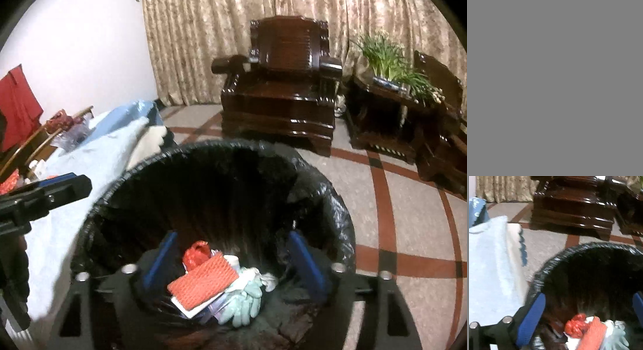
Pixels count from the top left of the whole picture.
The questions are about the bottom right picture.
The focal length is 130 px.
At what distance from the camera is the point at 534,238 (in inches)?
47.25

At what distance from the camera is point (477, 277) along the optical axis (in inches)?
9.65

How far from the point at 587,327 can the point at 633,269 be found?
0.197 metres

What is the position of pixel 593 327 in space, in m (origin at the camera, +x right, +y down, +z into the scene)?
(0.092, 0.175, 0.312)

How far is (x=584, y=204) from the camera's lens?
1020 mm

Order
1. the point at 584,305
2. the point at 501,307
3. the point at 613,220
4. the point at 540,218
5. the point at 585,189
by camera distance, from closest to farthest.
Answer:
the point at 501,307
the point at 584,305
the point at 613,220
the point at 540,218
the point at 585,189

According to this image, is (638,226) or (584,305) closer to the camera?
(584,305)

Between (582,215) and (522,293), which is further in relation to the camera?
(582,215)

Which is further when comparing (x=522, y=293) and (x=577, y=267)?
(x=577, y=267)

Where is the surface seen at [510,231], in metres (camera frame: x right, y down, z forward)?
(-0.148, -0.097, 0.393)

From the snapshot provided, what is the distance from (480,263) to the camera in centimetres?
26.9

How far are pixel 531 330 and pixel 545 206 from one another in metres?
1.163

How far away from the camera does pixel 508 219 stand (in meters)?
1.474

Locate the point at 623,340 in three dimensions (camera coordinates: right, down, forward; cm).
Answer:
(18.8, 24.2, 31.1)

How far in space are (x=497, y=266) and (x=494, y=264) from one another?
0.041 ft

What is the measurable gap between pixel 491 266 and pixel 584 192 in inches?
53.08

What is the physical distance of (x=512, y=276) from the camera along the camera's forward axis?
0.764ft

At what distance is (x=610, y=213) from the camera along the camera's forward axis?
1.010 metres

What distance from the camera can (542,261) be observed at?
999 millimetres

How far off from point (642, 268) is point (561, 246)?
34.67 inches

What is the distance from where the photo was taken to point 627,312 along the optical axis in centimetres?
34.5

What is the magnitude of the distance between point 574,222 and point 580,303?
0.926m

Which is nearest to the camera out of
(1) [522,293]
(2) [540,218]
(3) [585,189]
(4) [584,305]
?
(1) [522,293]
